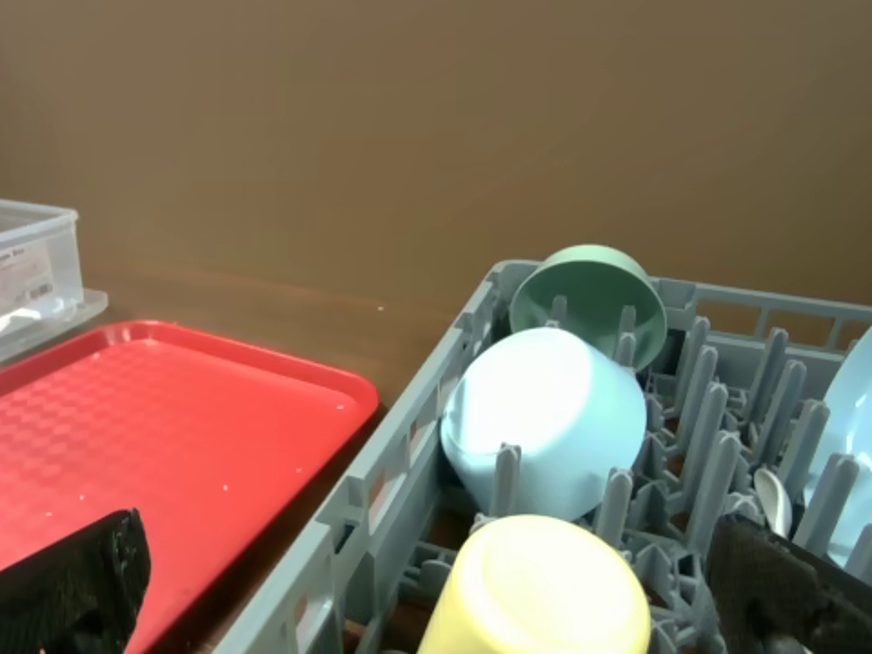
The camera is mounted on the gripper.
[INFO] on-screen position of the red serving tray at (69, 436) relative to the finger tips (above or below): above
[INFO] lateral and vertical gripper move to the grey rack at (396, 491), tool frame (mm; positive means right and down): -17, 128
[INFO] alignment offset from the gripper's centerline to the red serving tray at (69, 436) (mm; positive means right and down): -261, 177
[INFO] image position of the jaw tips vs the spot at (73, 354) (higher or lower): lower
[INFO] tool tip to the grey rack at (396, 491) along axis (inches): 6.4
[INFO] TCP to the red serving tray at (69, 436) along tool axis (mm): 278
